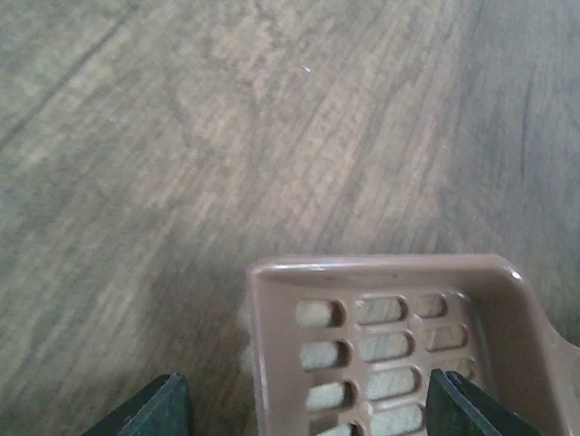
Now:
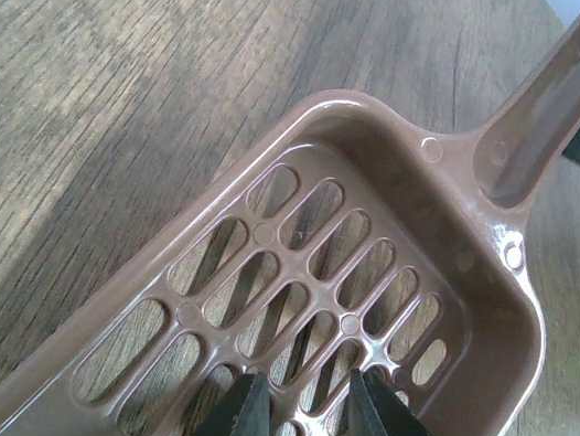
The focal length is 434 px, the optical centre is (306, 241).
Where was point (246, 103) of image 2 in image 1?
[312, 179]
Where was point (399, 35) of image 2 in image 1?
[464, 89]
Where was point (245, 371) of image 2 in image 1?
moved
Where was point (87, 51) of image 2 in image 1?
[178, 151]
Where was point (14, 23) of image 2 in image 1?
[124, 137]
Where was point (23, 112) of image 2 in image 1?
[129, 210]
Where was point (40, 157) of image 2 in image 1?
[141, 247]
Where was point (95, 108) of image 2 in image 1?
[184, 200]
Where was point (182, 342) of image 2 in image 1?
moved
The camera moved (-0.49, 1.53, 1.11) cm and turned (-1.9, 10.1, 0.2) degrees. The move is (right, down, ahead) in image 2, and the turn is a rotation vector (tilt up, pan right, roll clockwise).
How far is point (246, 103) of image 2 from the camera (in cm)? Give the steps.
Same point in image 1: (312, 179)
Lens distortion: small
With the camera's turn undone = (312, 179) rotated by (1.9, -10.1, -0.2) degrees = (234, 163)
Parallax in y = 163 - 103 = 60 px
Pixels from centre = 163 - 241 = -78 px
Depth = (focal length × move down - pixels from centre × move ahead) / parallax = (434 × 1.53 - (-78) × 1.11) / 60 = (664.02 - (-86.58)) / 60 = 750.6 / 60 = 12.5 cm
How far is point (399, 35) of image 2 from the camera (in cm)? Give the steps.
Same point in image 1: (464, 89)
Lens distortion: small
With the camera's turn undone = (464, 89) rotated by (1.9, -10.1, -0.2) degrees = (383, 80)
Parallax in y = 80 - 35 = 45 px
Pixels from centre = 80 - 241 = -161 px
Depth = (focal length × move down - pixels from centre × move ahead) / parallax = (434 × 1.53 - (-161) × 1.11) / 45 = (664.02 - (-178.71)) / 45 = 842.73 / 45 = 18.7 cm
